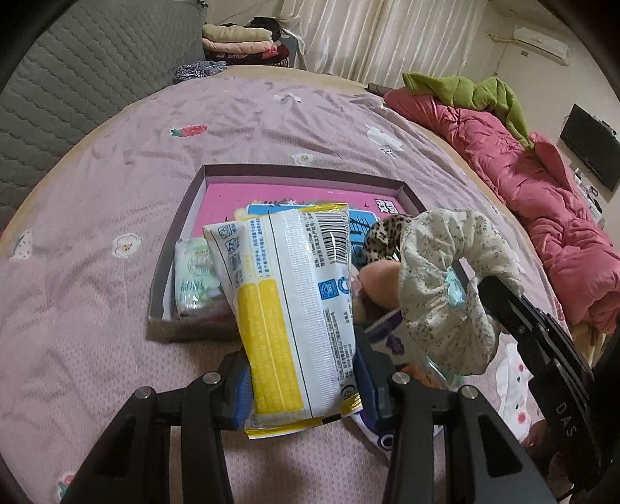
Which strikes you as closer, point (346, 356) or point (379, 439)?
point (346, 356)

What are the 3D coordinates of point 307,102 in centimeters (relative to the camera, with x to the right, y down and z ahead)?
(0.0, -48.4, 56.2)

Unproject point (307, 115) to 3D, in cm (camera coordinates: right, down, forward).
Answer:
(0.0, -37.1, 48.1)

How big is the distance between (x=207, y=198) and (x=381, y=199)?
249 mm

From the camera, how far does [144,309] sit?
17.3 centimetres

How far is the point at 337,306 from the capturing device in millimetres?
101

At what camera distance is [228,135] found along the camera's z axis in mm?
370

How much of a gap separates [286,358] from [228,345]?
0.092 m

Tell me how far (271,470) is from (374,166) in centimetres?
44.1

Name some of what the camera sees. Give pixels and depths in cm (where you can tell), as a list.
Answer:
- wipes packet [295,306]: 9.8 cm
- bedspread [97,310]

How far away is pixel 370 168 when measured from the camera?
0.379 metres

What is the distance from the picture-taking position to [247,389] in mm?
81

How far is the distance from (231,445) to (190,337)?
0.086 meters

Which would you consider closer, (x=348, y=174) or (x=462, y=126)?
(x=348, y=174)

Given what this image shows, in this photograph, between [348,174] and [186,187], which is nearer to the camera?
[186,187]

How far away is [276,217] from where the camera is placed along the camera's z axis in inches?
4.29

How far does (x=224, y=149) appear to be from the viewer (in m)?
0.341

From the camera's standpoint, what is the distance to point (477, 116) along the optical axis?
621 mm
